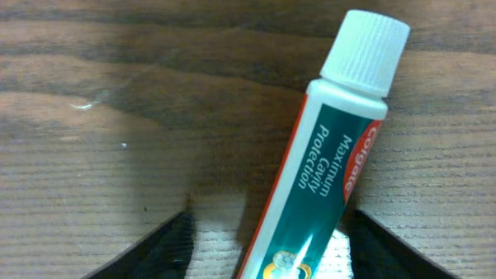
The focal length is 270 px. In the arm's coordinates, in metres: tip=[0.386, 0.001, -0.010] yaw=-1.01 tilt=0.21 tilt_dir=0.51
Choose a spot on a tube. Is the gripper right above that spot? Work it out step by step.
Tube: pixel (331, 154)
Going straight down, the gripper lands at: (263, 225)
Gap right in the picture: about 0.018 m
Gap up in the picture: about 0.032 m
Picture right, in the arm's axes = (cos(yaw), sin(yaw)) = (cos(-1.01), sin(-1.01)) = (0.532, -0.847)
Picture up, in the arm's axes = (-sin(yaw), cos(yaw)) = (0.847, 0.532)
Move = gap right * picture right + gap up * picture up = 0.018 * (0.532, -0.847) + 0.032 * (0.847, 0.532) = (0.037, 0.002) m
Target = tip + move = (0.386, 0.001) + (0.037, 0.002) = (0.423, 0.003) m
Distance to move = sqrt(0.037^2 + 0.002^2) = 0.037 m
Lined up (within 0.02 m)? 0.037 >= 0.02, so no
